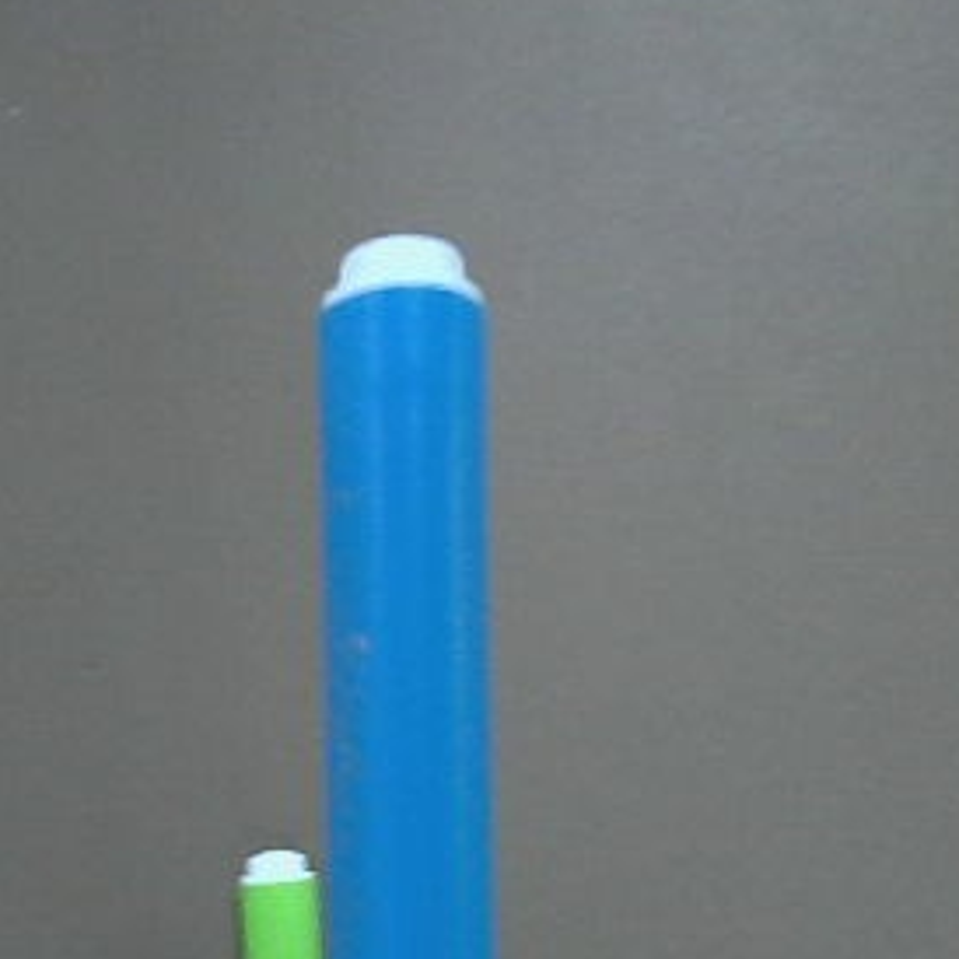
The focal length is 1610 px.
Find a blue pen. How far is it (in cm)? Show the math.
Position in the image: (404, 323)
Opposite edges: (332, 880), (489, 877)
Size in the image = sqrt((489 - 332)**2 + (880 - 877)**2) = 157 px
Physical size ~ 1.4 cm
Depth = focal length * physical size / size in the image = 1610 * 1.4 / 157 = 14.4 cm
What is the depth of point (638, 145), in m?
0.36
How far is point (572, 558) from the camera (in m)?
0.35
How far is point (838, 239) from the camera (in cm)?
35.0
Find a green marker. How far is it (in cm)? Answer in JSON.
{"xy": [281, 911], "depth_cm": 34.5}
